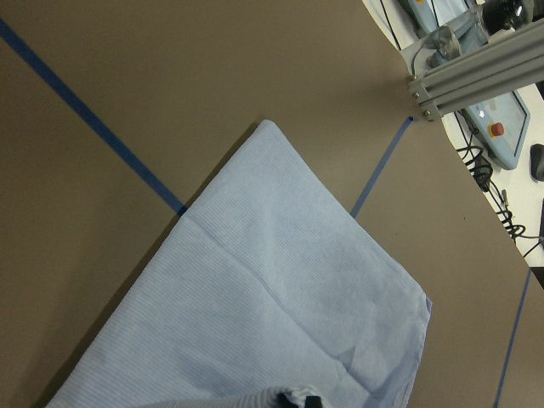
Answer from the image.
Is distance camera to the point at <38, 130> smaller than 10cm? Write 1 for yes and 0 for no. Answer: 0
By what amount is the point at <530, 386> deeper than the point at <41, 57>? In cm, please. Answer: 37.1
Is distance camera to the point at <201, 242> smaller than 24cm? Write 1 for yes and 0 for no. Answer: 0
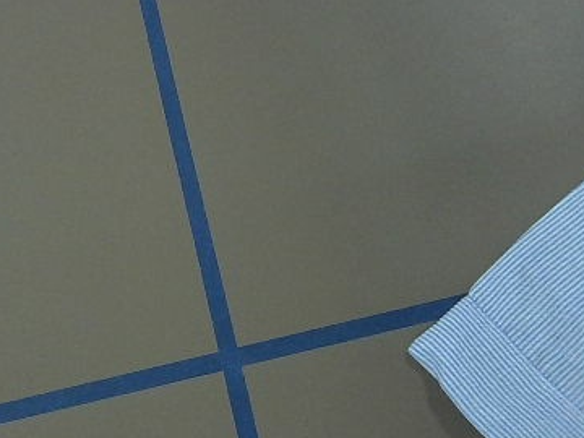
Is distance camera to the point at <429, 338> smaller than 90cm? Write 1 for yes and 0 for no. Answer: 1
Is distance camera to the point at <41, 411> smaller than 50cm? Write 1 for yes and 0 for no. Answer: 1
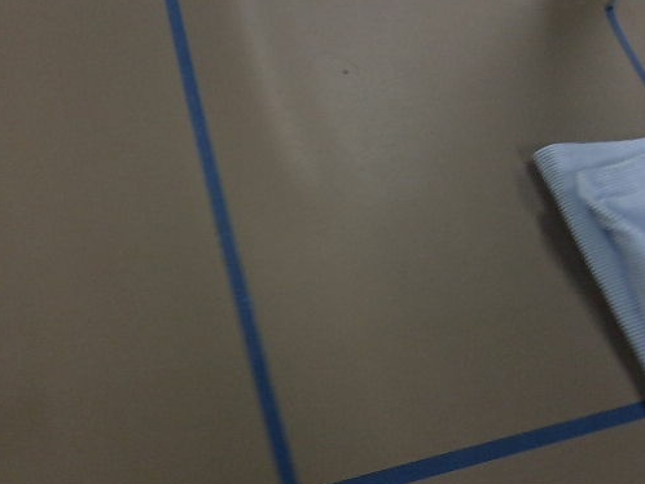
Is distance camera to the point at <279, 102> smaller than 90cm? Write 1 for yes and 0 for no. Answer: 1
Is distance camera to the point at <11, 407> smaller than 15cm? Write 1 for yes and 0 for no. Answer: 0
